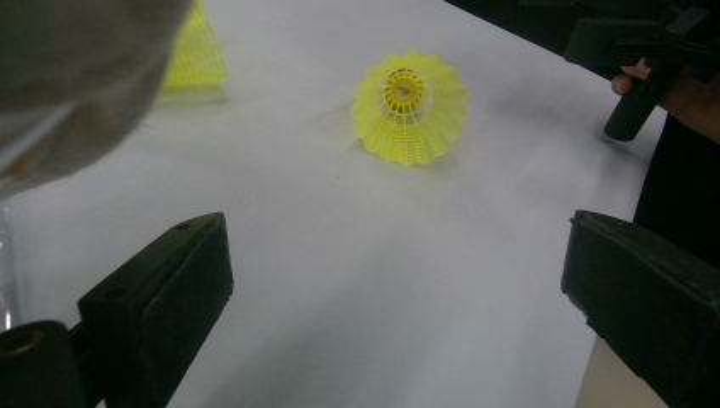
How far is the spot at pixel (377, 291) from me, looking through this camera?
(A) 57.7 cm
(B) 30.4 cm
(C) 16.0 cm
C
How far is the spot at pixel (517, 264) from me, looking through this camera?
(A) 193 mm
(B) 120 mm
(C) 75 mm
A
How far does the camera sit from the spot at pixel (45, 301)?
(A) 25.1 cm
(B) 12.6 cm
B
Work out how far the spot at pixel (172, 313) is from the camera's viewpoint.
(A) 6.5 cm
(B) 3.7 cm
A
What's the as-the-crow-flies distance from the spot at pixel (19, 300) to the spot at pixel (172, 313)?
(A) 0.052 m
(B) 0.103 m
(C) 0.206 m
B
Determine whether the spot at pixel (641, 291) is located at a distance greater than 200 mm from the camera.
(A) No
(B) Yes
A
